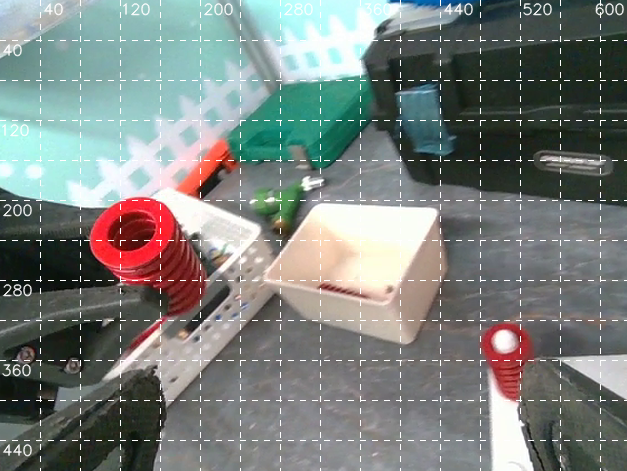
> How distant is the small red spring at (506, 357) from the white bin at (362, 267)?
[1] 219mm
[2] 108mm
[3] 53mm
[1]
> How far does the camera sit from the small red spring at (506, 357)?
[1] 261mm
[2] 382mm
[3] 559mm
[1]
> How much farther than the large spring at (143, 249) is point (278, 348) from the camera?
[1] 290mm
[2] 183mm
[1]
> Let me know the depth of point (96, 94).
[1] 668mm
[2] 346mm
[1]
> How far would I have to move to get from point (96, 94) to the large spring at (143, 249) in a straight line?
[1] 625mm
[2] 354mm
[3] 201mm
[1]
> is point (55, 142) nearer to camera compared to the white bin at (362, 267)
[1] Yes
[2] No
[2]
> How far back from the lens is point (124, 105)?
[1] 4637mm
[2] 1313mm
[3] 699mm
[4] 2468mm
[3]
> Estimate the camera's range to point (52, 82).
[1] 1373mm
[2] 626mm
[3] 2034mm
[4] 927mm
[2]
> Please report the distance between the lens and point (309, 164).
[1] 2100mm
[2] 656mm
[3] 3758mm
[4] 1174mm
[2]
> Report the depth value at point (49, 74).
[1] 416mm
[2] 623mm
[2]
